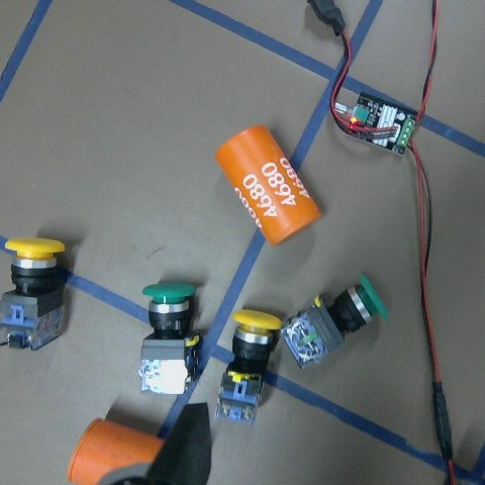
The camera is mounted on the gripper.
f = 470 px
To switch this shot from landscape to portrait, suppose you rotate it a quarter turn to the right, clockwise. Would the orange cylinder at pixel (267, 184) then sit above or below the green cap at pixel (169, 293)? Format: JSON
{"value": "below"}
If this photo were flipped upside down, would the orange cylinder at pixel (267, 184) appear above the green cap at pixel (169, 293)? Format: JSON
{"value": "no"}
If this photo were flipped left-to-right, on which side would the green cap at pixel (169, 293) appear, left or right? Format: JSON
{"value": "right"}
